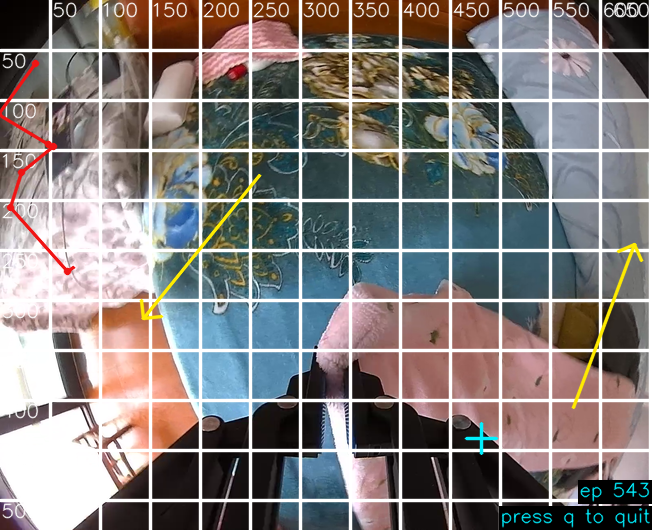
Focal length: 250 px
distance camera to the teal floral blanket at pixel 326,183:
30.9 cm
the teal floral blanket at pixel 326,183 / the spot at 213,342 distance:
24.3 cm
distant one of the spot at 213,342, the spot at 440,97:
The spot at 440,97
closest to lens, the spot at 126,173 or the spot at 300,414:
The spot at 300,414
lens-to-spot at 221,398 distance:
26.3 cm
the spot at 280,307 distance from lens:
28.3 cm
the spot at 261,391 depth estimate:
26.9 cm
